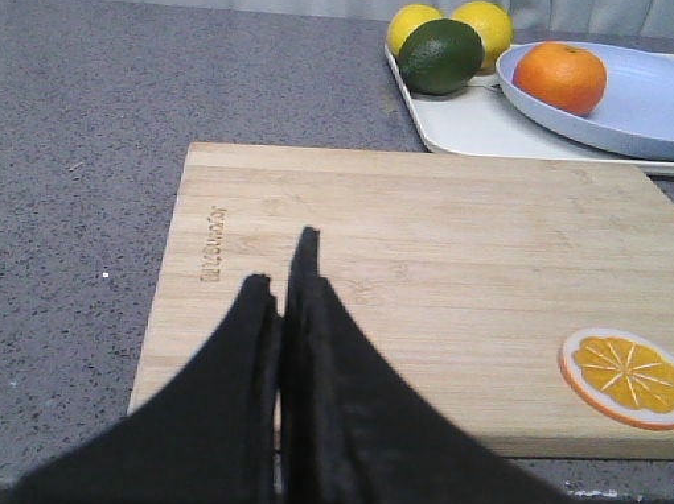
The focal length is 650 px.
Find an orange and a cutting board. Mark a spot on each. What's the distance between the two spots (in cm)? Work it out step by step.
Orange: at (561, 73), depth ≈ 54.0 cm
Cutting board: at (467, 263), depth ≈ 36.3 cm
Difference across the image ≈ 18.3 cm
Depth difference = 54.0 - 36.3 = 17.7 cm
Total distance = sqrt(difference across the image^2 + depth difference^2) = sqrt(18.3^2 + 17.7^2) = 25.5 cm
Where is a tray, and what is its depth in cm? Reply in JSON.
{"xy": [472, 122], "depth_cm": 56.7}
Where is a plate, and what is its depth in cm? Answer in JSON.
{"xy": [654, 112], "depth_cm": 61.5}
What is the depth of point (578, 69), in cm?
54.0
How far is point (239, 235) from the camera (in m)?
0.369
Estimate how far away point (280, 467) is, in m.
0.108
